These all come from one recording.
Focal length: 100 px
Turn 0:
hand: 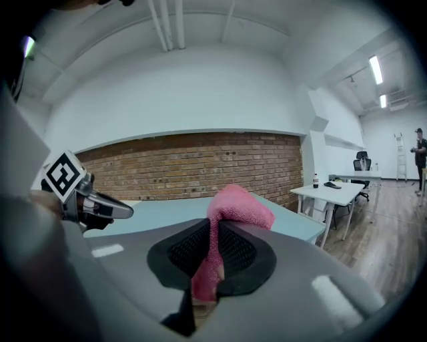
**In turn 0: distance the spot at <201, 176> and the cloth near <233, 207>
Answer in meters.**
About 0.931 m.

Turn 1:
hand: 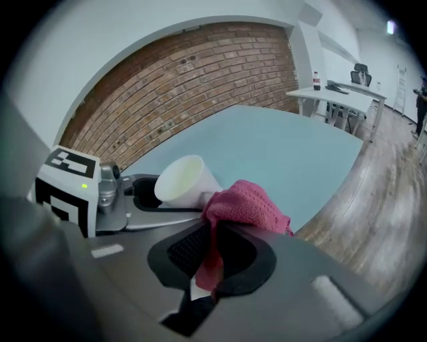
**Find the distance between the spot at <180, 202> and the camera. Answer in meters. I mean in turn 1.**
About 0.103 m.

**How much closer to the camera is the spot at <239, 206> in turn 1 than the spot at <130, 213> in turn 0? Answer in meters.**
0.053 m.

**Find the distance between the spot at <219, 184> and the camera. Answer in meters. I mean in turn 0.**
About 1.032 m.

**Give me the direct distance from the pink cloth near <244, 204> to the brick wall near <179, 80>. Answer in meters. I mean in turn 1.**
About 0.811 m.

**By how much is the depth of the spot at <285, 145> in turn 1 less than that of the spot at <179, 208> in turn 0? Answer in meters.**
0.522 m.

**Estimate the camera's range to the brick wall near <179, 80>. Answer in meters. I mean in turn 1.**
About 0.524 m.

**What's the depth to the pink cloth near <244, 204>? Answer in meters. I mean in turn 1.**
About 0.090 m.

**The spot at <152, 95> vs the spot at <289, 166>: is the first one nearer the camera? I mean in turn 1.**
No.

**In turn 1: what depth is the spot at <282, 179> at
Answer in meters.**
About 0.163 m.

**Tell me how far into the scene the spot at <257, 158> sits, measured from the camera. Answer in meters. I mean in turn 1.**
About 0.227 m.

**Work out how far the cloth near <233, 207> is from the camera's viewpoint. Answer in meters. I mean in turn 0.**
About 0.096 m.

